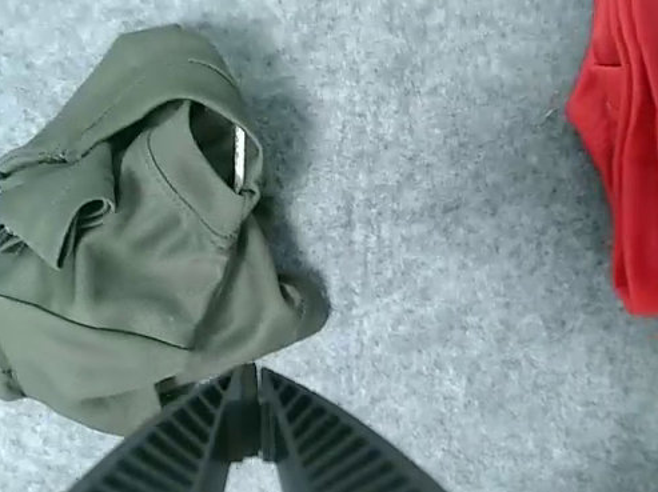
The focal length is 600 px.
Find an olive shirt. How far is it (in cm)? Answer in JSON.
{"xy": [132, 284], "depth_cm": 23.7}
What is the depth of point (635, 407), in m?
0.24
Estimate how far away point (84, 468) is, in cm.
29.8
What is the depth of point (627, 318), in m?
0.24
